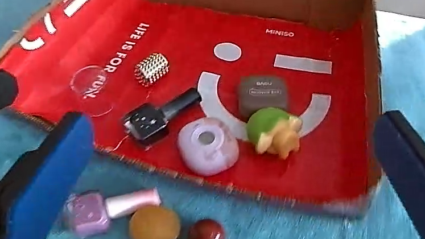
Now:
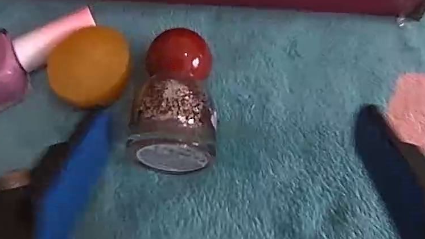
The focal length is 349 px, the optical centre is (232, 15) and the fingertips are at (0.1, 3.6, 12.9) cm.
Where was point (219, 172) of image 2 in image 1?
out of view
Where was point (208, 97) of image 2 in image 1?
out of view
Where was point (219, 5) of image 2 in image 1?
[235, 198]
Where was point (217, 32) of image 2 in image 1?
[231, 217]
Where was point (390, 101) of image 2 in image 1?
out of view
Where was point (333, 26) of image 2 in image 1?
[301, 222]
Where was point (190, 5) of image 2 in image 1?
[218, 195]
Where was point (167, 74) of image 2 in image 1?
out of view
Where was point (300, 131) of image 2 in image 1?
out of view
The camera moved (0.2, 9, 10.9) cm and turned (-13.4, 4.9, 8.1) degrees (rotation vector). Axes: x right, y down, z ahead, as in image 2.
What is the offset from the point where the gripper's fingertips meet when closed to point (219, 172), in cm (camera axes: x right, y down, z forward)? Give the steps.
Match in image 1: out of view, so can't triangulate
Estimated depth ≈ 11.7 cm
Right of the camera ≈ -0.5 cm
Down from the camera ≈ 5.7 cm
From the fingertips = (right, down, depth) − fingertips = (-0.5, 5.7, 11.7) − (0.1, 3.6, 12.9) = (-0.6, 2.1, -1.2) cm
Between the fingers? maybe
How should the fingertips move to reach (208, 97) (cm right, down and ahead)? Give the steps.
Match in image 1: out of view, so can't triangulate
Estimated depth ≈ 12.1 cm
Right of the camera = (x − centre x) × depth / focal length = (208 − 232) × 12.1 / 349 = -0.8 cm
Down from the camera = (y − centre y) × depth / focal length = (97 − 15) × 12.1 / 349 = 2.8 cm
From the fingertips = (right, down, depth) − fingertips = (-0.8, 2.8, 12.1) − (0.1, 3.6, 12.9) = (-0.9, -0.8, -0.8) cm
Between the fingers? yes
